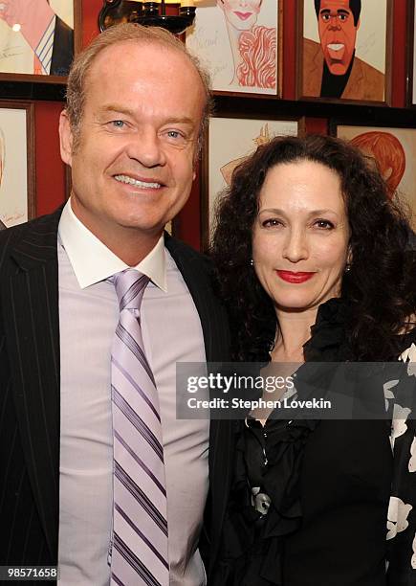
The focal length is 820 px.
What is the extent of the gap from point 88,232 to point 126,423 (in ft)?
1.30

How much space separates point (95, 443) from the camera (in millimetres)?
1504

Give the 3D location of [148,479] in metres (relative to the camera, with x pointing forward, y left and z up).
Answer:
(1.51, 0.11, -0.34)

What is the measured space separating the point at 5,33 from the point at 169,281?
1478 millimetres

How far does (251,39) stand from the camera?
10.7 feet

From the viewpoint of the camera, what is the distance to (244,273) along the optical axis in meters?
1.86

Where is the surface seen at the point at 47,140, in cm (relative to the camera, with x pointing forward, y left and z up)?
(295, 58, 55)

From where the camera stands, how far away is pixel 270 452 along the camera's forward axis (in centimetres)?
160

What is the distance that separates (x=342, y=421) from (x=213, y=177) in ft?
6.03

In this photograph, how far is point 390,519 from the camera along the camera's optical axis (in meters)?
1.51

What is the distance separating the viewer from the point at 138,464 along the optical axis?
4.93ft

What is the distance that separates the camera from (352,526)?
1517 mm

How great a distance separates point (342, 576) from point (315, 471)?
0.64ft

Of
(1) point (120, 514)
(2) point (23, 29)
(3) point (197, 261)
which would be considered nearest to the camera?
(1) point (120, 514)

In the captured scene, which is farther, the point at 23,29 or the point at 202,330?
the point at 23,29

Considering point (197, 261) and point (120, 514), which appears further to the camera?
point (197, 261)

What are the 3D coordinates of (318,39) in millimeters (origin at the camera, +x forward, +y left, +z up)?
(3438, -466, 1062)

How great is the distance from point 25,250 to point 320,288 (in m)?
0.61

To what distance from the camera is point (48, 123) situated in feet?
9.67

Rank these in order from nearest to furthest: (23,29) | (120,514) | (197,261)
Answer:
1. (120,514)
2. (197,261)
3. (23,29)

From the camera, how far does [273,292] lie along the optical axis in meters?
1.73

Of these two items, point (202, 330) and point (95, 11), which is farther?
point (95, 11)

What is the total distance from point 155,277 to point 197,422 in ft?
1.01
